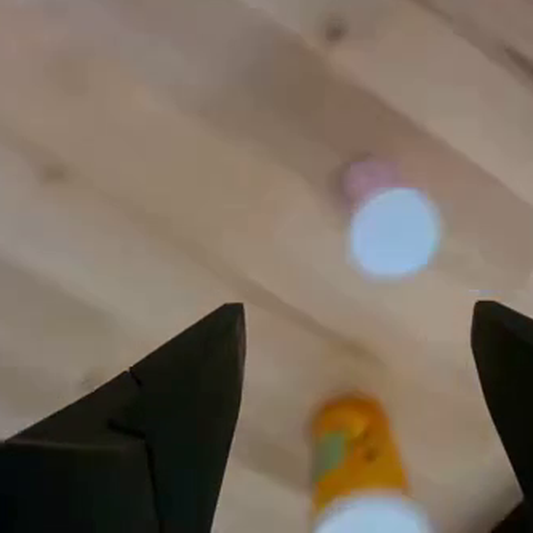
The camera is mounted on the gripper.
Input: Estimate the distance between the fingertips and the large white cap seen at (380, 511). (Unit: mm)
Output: 101 millimeters
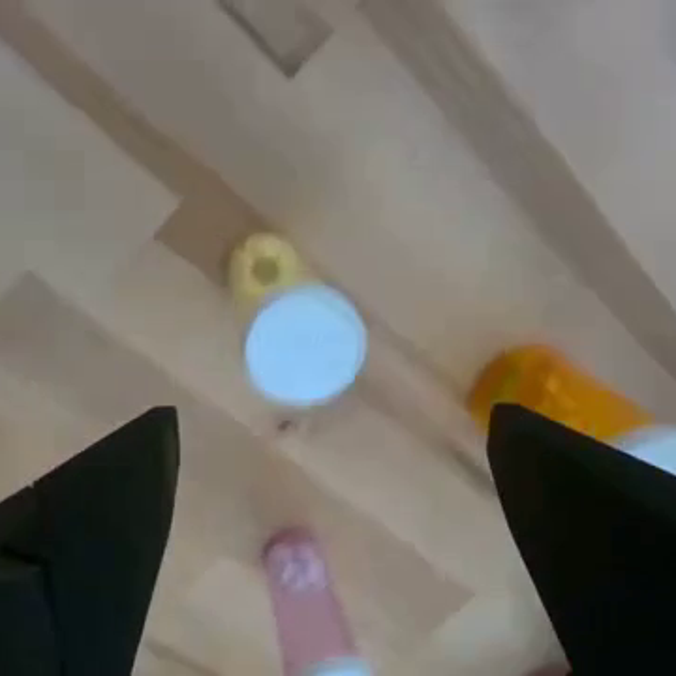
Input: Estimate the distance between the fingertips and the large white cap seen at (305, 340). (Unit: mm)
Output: 26 millimeters
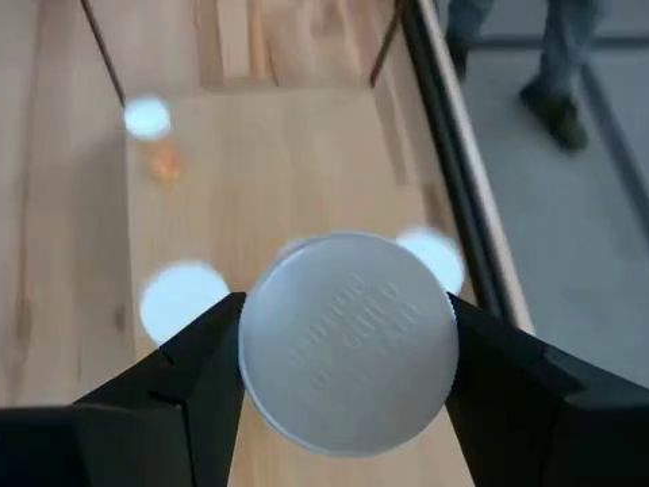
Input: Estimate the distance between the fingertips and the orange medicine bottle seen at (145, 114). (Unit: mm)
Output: 213 millimeters
